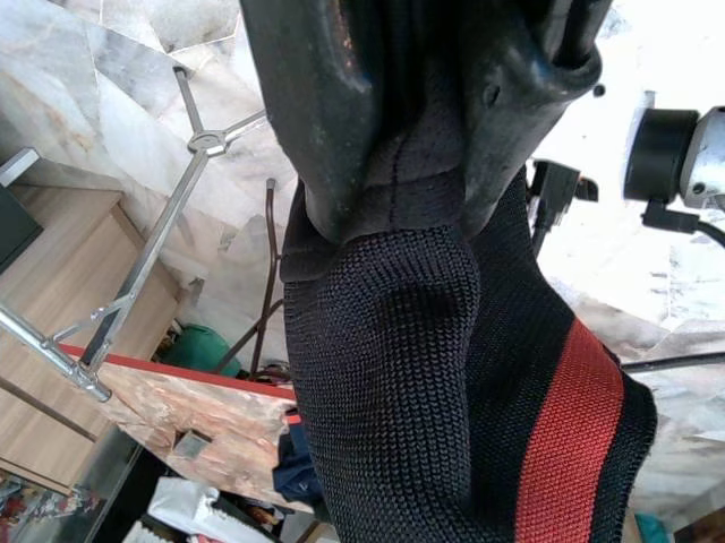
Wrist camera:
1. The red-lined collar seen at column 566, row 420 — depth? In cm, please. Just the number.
8.9
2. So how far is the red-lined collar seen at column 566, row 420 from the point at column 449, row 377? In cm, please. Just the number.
3.8
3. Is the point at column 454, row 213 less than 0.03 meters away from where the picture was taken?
Nope.
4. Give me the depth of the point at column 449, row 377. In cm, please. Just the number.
6.7
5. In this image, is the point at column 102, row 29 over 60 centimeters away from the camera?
Yep.
